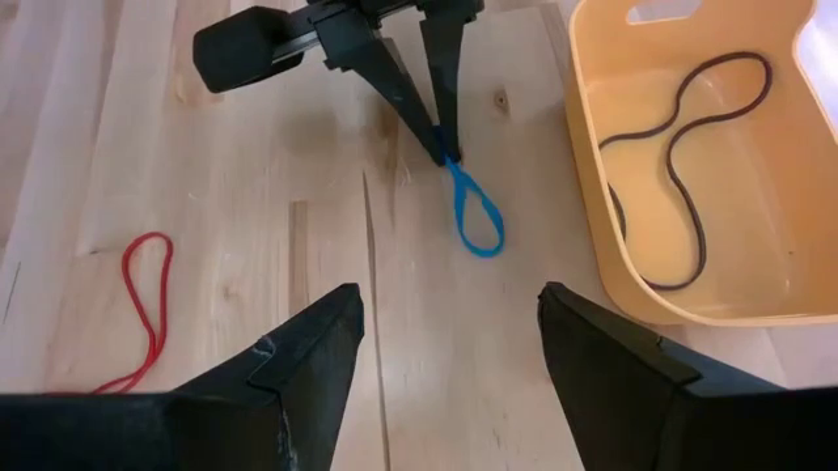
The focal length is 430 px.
**Question:** Distance, please: fingertips to the yellow basket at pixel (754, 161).
Options: 11 inches | 7 inches
**Answer:** 7 inches

